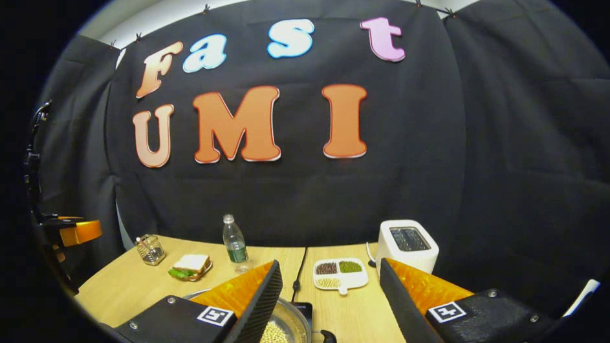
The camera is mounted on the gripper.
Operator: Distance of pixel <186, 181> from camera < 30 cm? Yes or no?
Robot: no
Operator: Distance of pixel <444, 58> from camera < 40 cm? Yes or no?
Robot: no
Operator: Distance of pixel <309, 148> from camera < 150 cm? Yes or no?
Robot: yes
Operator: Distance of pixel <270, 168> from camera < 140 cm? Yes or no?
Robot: yes
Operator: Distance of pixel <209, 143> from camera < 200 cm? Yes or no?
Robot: yes
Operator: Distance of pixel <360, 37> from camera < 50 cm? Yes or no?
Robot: no
